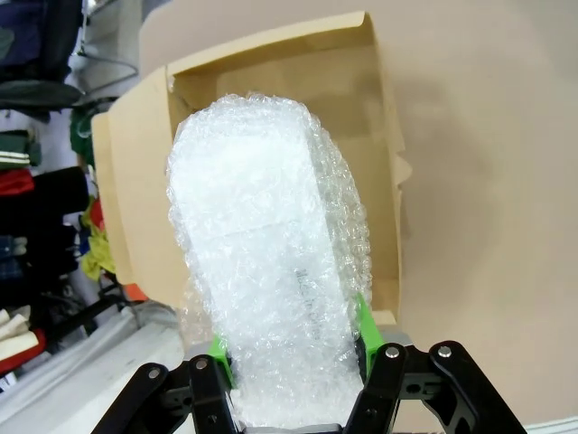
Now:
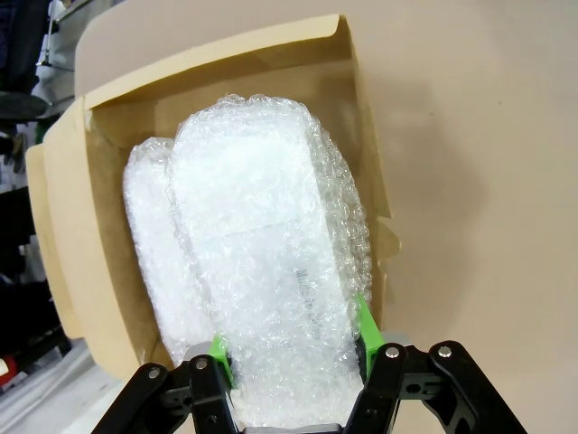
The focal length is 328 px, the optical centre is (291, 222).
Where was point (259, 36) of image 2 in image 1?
[311, 25]
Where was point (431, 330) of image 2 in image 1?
[442, 264]
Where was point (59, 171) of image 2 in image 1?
[136, 128]
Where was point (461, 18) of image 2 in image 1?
[460, 13]
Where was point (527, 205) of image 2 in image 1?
[518, 159]
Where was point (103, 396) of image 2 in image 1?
[130, 372]
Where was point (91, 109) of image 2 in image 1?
[173, 76]
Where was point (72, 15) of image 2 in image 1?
[103, 10]
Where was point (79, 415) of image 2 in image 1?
[106, 390]
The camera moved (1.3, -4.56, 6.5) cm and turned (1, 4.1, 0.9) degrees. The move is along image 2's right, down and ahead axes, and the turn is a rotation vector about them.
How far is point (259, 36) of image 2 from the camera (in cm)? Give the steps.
Match in image 1: (311, 25)
Lens distortion: too large to triangulate
Depth by eye: about 14.6 cm
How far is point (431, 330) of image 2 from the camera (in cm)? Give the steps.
Match in image 1: (442, 264)
Lens distortion: too large to triangulate
Depth by eye: about 25.1 cm
